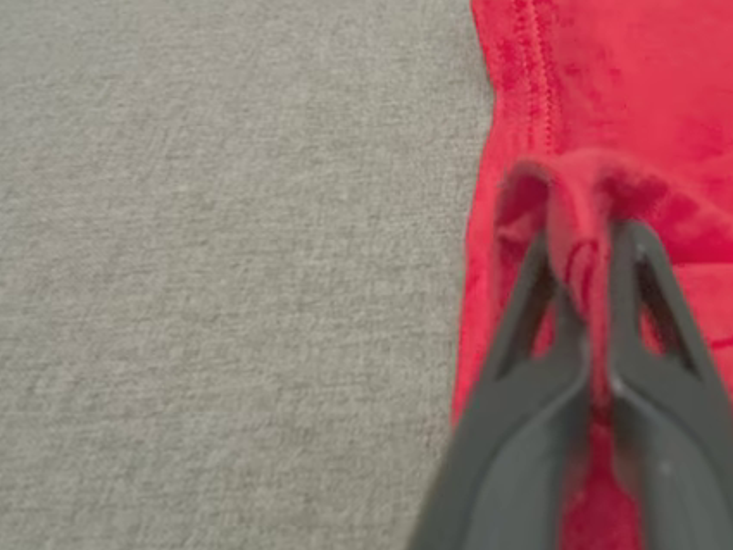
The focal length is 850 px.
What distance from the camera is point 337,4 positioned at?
0.28 m

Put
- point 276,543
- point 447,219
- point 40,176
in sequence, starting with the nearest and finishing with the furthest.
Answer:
point 276,543, point 447,219, point 40,176

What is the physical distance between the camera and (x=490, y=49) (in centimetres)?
21.5

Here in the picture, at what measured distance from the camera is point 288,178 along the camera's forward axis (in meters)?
0.22

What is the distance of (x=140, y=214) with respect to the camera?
0.22 meters

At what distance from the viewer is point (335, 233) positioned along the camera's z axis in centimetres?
19.9

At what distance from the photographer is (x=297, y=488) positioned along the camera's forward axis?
6.27 inches

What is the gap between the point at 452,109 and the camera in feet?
0.72

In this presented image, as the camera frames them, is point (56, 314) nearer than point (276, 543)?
No

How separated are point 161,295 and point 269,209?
0.03 metres

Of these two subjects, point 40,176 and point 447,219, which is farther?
point 40,176

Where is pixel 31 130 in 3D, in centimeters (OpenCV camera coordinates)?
(-8.9, -4.1, 26.2)

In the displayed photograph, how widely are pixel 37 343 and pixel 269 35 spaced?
0.12 m

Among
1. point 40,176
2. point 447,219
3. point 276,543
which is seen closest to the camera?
point 276,543

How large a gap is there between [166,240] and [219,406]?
52 millimetres

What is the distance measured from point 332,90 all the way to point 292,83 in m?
0.01

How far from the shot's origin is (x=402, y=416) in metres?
0.16

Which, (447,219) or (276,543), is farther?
(447,219)

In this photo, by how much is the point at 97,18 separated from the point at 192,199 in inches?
4.68

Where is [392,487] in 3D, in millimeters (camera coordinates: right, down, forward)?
(5, 36, 154)

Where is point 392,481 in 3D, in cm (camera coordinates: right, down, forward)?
(0.5, 3.6, 15.5)

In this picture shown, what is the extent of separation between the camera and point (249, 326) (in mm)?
188

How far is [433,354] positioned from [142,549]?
57 mm
